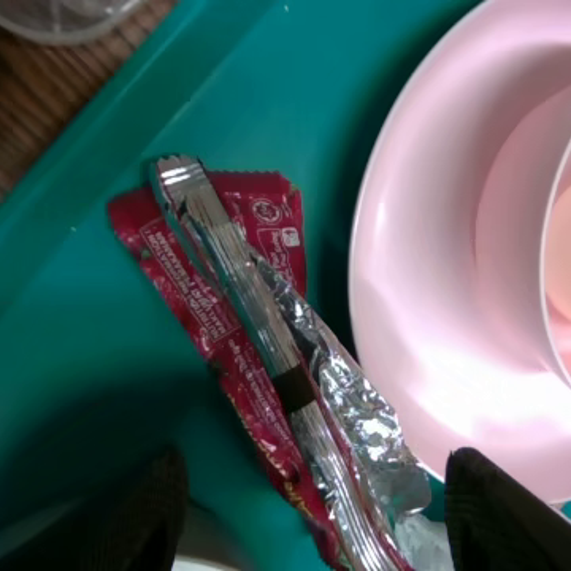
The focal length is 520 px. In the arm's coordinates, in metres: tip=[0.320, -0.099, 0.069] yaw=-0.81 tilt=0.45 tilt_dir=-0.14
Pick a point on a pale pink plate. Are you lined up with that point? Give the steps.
Pale pink plate: at (444, 349)
Going straight down, the gripper lands at: (252, 380)
Gap right in the picture ≈ 0.074 m
Gap up in the picture ≈ -0.004 m
Picture right, in the arm's axes = (cos(yaw), sin(yaw)) = (cos(-0.81), sin(-0.81)) = (0.689, -0.724)
Picture up, in the arm's axes = (-sin(yaw), cos(yaw)) = (0.724, 0.689)
Move = gap right * picture right + gap up * picture up = 0.074 * (0.689, -0.724) + (-0.004) * (0.724, 0.689) = (0.048, -0.056) m
New position = tip + move = (0.320, -0.099) + (0.048, -0.056) = (0.368, -0.155) m
Length of the move = sqrt(0.048^2 + (-0.056)^2) = 0.074 m
Lined up (within 0.02 m)? 0.074 >= 0.02, so no
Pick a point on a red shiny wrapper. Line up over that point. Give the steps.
Red shiny wrapper: at (238, 318)
Going straight down, the gripper lands at: (252, 380)
Gap right in the picture ≈ -0.003 m
Gap up in the picture ≈ 0.017 m
Picture right, in the arm's axes = (cos(yaw), sin(yaw)) = (cos(-0.81), sin(-0.81)) = (0.689, -0.724)
Picture up, in the arm's axes = (-sin(yaw), cos(yaw)) = (0.724, 0.689)
Move = gap right * picture right + gap up * picture up = -0.003 * (0.689, -0.724) + 0.017 * (0.724, 0.689) = (0.010, 0.014) m
New position = tip + move = (0.320, -0.099) + (0.010, 0.014) = (0.330, -0.085) m
Length of the move = sqrt(0.010^2 + 0.014^2) = 0.017 m
Lined up already (within 0.02 m)? 0.017 < 0.02, so yes
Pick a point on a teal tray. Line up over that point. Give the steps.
Teal tray: at (48, 318)
Going straight down, the gripper lands at: (252, 380)
Gap right in the picture ≈ -0.051 m
Gap up in the picture ≈ 0.014 m
Picture right, in the arm's axes = (cos(yaw), sin(yaw)) = (cos(-0.81), sin(-0.81)) = (0.689, -0.724)
Picture up, in the arm's axes = (-sin(yaw), cos(yaw)) = (0.724, 0.689)
Move = gap right * picture right + gap up * picture up = -0.051 * (0.689, -0.724) + 0.014 * (0.724, 0.689) = (-0.025, 0.047) m
New position = tip + move = (0.320, -0.099) + (-0.025, 0.047) = (0.295, -0.052) m
Length of the move = sqrt((-0.025)^2 + 0.047^2) = 0.053 m
Lined up already (within 0.02 m)? 0.053 >= 0.02, so no
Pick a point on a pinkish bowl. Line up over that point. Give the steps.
Pinkish bowl: at (519, 226)
Going straight down, the gripper lands at: (252, 380)
Gap right in the picture ≈ 0.075 m
Gap up in the picture ≈ 0.041 m
Picture right, in the arm's axes = (cos(yaw), sin(yaw)) = (cos(-0.81), sin(-0.81)) = (0.689, -0.724)
Picture up, in the arm's axes = (-sin(yaw), cos(yaw)) = (0.724, 0.689)
Move = gap right * picture right + gap up * picture up = 0.075 * (0.689, -0.724) + 0.041 * (0.724, 0.689) = (0.081, -0.026) m
New position = tip + move = (0.320, -0.099) + (0.081, -0.026) = (0.401, -0.125) m
Length of the move = sqrt(0.081^2 + (-0.026)^2) = 0.085 m
Lined up already (within 0.02 m)? 0.085 >= 0.02, so no
